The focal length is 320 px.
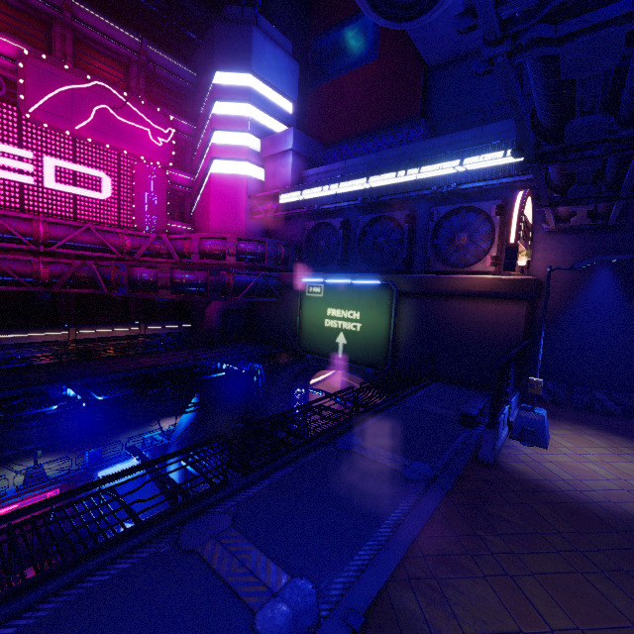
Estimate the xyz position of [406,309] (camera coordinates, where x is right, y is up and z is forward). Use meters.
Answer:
(5.41, 0.45, 19.12)

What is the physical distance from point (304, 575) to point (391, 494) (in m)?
3.00

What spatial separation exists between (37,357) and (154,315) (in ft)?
54.7

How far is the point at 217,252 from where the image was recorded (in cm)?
2392

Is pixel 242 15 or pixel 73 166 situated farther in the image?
pixel 242 15

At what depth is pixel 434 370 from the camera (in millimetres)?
18203

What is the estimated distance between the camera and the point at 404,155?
22.4 m

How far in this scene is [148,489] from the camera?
82.4 ft

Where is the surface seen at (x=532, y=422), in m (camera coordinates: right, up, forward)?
(7.08, -3.47, 10.42)

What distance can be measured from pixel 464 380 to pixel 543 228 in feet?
30.6

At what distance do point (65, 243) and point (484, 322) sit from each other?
2714 centimetres

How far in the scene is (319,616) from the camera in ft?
15.2

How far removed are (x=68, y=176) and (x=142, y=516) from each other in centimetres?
2537

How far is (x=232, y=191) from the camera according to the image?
94.8ft

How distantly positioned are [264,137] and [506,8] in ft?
93.1

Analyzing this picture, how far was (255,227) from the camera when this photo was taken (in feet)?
98.6

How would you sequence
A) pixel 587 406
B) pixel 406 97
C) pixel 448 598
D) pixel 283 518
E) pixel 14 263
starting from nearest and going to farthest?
pixel 448 598 < pixel 283 518 < pixel 587 406 < pixel 14 263 < pixel 406 97

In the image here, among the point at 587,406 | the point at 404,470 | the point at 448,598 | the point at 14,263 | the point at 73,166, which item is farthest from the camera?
the point at 73,166

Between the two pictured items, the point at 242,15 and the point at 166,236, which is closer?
the point at 166,236

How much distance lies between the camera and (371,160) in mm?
23938

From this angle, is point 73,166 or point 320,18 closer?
point 73,166

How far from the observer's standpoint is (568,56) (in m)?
4.86

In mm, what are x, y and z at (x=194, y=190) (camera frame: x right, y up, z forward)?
(-11759, 12140, 30469)
